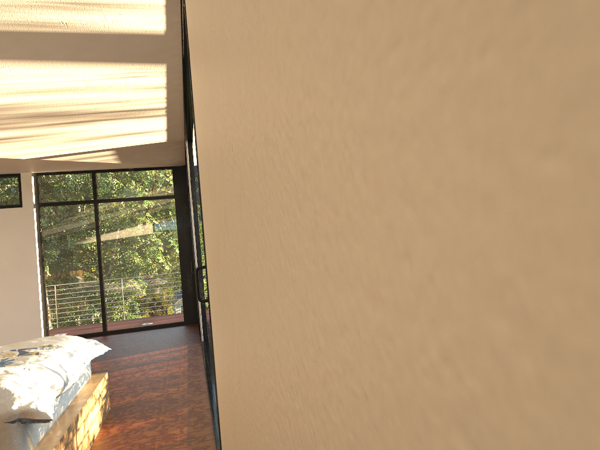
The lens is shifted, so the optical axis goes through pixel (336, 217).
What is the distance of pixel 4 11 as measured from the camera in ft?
8.46

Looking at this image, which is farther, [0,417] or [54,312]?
[54,312]

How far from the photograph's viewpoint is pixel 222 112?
0.56m

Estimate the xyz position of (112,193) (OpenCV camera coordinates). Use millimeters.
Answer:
(-3401, -368, 7884)

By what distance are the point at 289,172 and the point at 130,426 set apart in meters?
3.60

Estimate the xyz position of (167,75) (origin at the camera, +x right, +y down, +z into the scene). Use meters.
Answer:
(-1.31, -1.10, 4.03)

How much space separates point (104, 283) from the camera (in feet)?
25.5

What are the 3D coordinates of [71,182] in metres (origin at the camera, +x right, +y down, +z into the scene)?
(-3.95, -0.52, 7.74)

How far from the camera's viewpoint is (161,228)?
8.04m

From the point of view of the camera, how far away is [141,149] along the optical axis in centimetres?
637

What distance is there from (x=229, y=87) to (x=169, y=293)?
26.4 ft

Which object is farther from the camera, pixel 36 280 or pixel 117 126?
pixel 36 280

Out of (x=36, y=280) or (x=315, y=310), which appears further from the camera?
(x=36, y=280)

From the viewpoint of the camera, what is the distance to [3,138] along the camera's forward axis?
15.1 ft

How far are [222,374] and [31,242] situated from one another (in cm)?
765

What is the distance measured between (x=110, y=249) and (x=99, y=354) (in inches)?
178

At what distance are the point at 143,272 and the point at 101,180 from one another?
1531 millimetres

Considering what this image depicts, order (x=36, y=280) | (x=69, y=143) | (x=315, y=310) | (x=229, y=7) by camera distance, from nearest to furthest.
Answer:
(x=315, y=310) < (x=229, y=7) < (x=69, y=143) < (x=36, y=280)

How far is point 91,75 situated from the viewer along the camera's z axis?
144 inches

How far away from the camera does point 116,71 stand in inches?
145

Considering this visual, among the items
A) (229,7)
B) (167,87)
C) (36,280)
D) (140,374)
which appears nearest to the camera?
(229,7)

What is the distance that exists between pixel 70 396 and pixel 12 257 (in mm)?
5370

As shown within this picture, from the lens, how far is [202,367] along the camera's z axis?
486 centimetres
